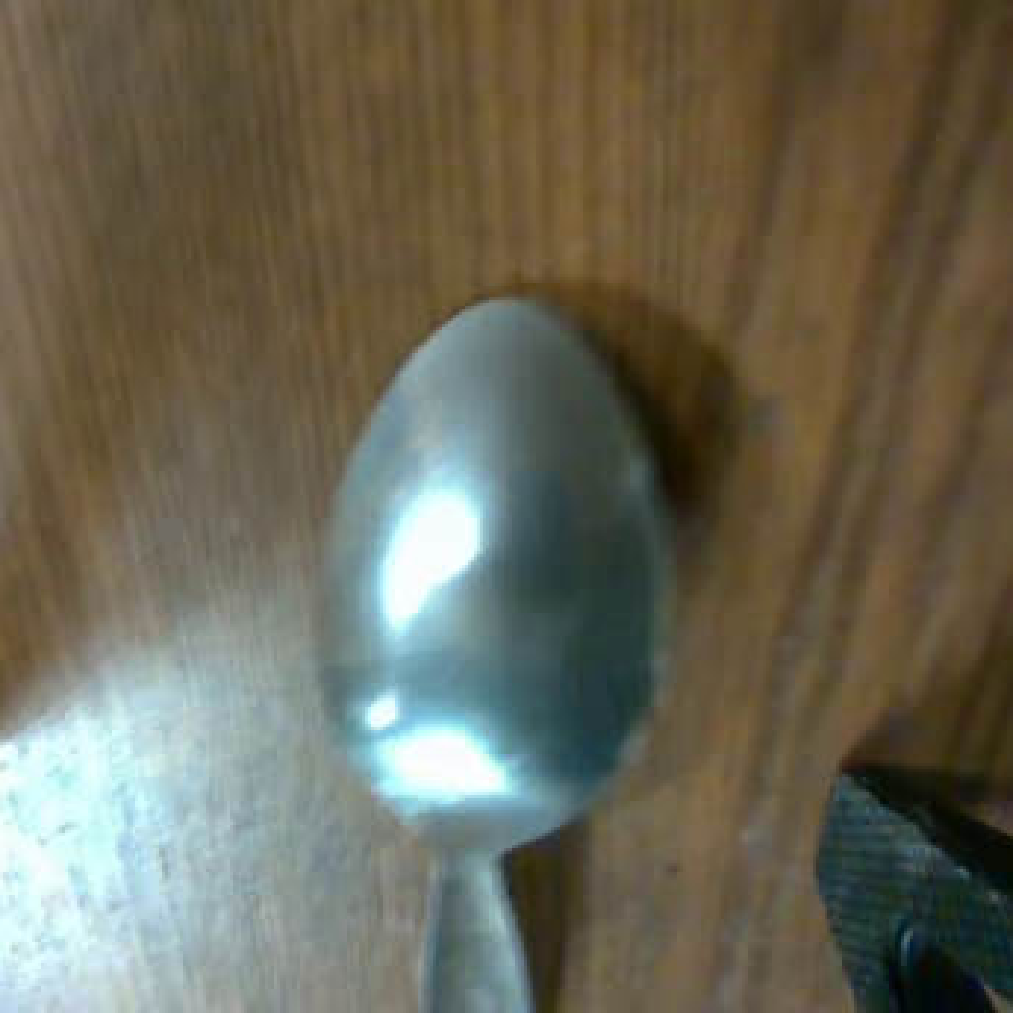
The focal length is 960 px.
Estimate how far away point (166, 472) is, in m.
0.087
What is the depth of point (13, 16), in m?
0.071
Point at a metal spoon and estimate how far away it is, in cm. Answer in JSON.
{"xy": [499, 566], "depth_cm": 7.3}
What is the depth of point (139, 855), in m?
0.109
